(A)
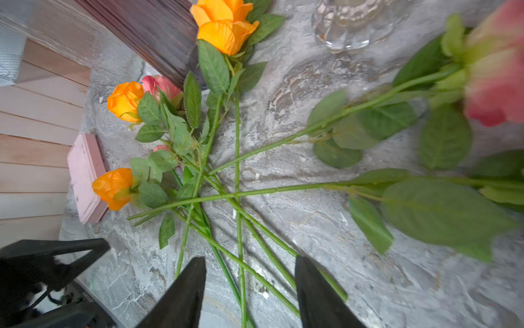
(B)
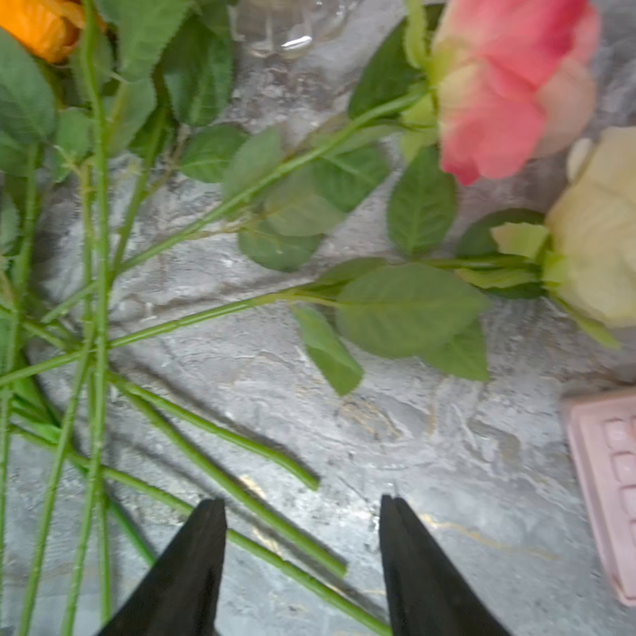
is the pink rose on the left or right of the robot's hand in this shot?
right
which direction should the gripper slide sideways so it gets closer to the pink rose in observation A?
left
